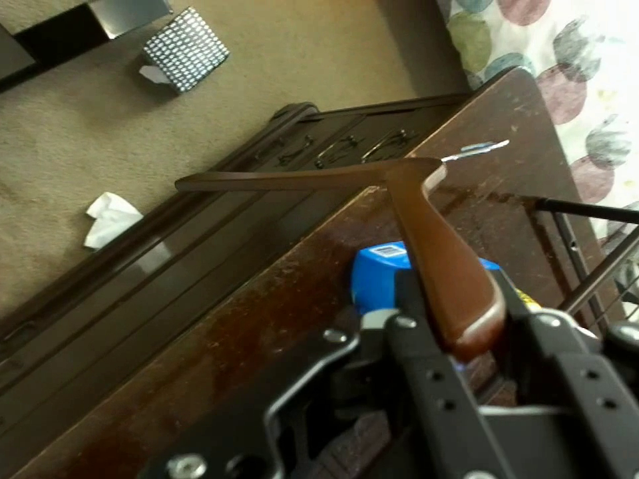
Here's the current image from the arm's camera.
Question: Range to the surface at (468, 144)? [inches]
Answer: 20.9 inches.

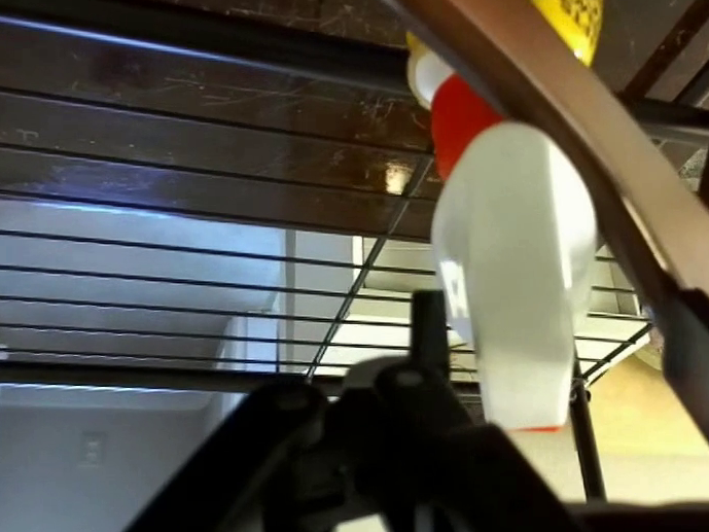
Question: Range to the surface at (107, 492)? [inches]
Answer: 109.4 inches.

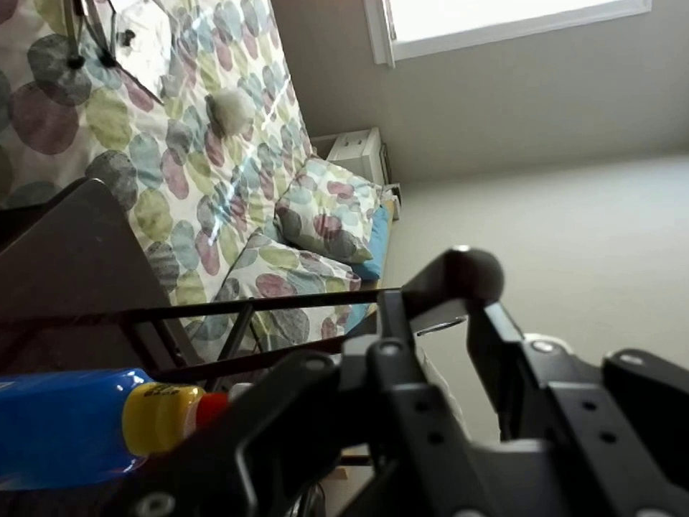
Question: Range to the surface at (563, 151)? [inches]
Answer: 133.0 inches.

